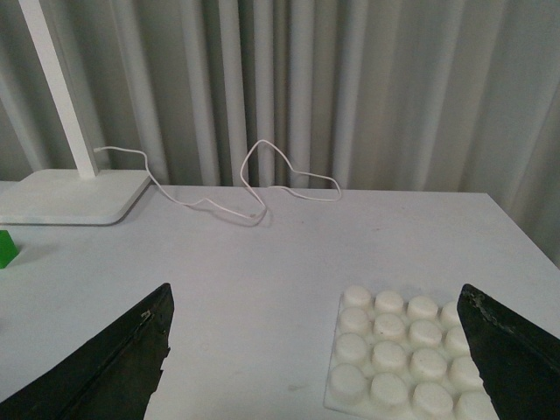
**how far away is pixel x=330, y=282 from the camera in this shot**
Maybe 0.40 meters.

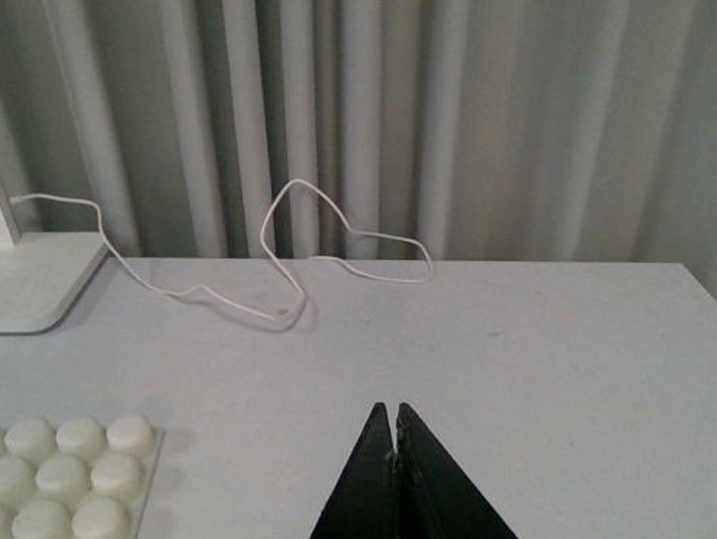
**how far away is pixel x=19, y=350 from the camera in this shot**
Maybe 0.44 meters.

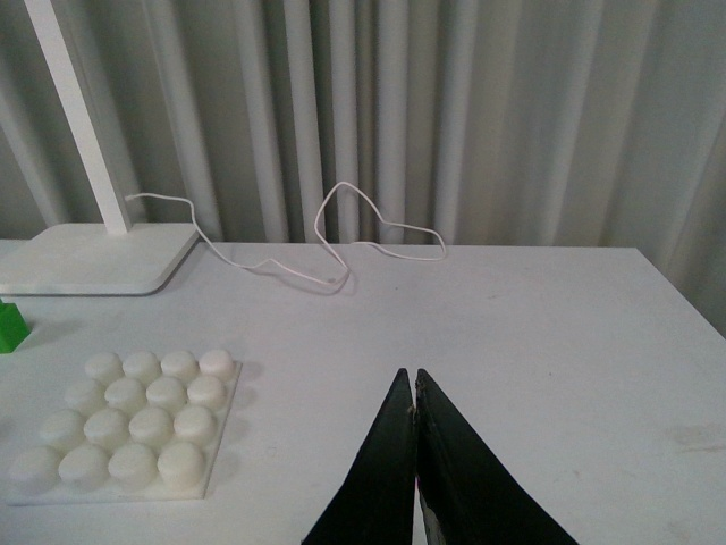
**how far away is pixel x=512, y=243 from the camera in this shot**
Maybe 0.65 meters.

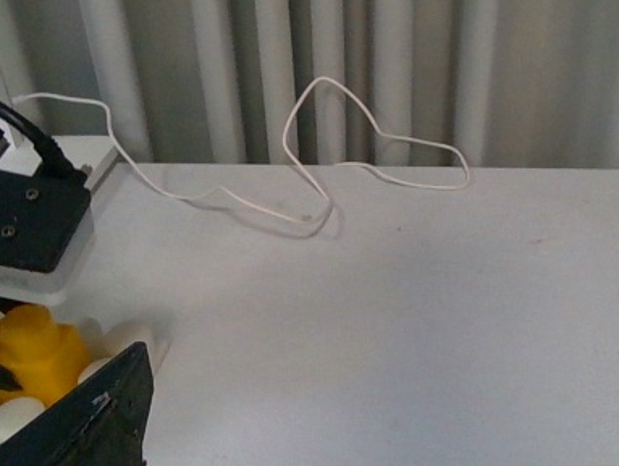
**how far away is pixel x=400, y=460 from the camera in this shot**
Maybe 0.32 meters.

